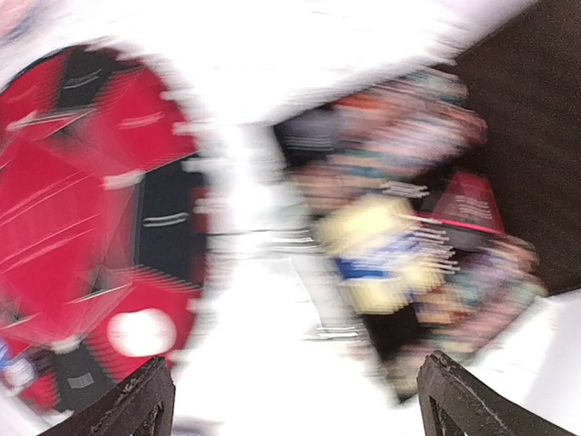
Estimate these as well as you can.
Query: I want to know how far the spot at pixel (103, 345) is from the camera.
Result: 26.5 cm, roughly.
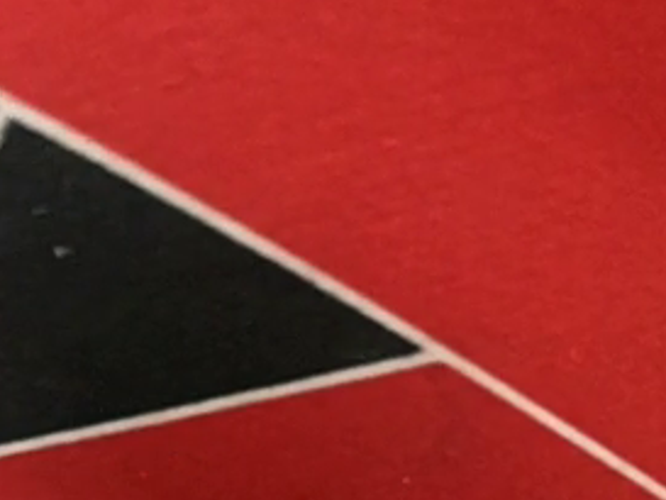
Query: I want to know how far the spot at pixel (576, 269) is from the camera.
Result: 6.9 cm, roughly.
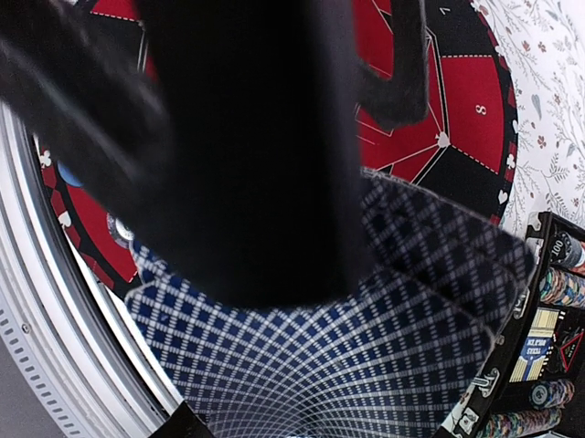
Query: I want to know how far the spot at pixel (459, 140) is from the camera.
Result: 26.2 cm, roughly.
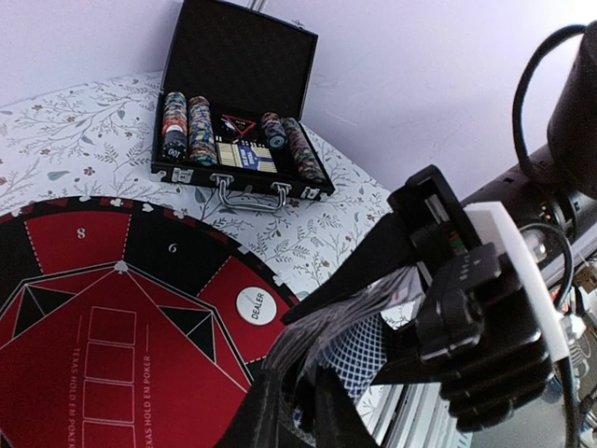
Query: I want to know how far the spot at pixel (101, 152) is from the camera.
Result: 39.3 cm, roughly.
